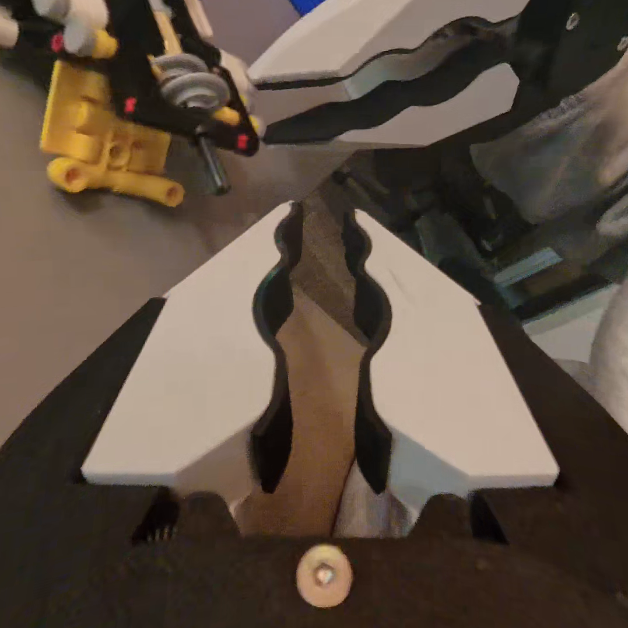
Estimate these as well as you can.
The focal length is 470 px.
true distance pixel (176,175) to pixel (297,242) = 3.1 inches
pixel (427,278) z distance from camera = 4.0 inches
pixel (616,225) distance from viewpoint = 11.5 inches
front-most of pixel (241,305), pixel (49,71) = Pixel (241,305)
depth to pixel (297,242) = 4.7 inches
